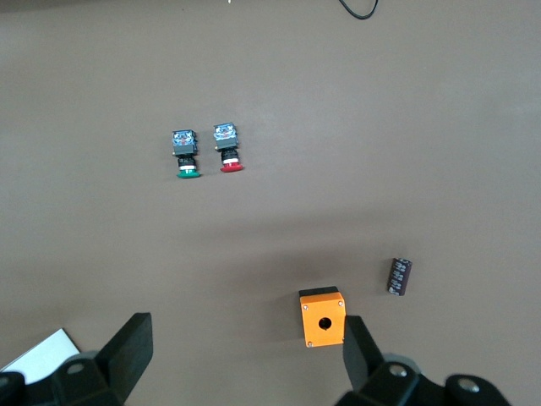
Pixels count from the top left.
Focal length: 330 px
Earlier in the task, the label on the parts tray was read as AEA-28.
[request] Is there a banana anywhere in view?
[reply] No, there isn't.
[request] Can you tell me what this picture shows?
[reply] Two dark gripper fingers reach in over a plain surface holding two push-button-like parts with green and red ends, an orange block with a dark hole, a small dark cylinder and a white piece at the edge.
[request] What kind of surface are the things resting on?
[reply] They are on a plain, smooth greyish-beige surface.
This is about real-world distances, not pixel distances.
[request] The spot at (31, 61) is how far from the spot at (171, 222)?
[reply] About 36.3 cm.
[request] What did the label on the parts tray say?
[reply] AEA-28
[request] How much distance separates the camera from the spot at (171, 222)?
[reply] About 58.8 cm.
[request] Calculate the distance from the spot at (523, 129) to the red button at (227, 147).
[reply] About 52.1 cm.
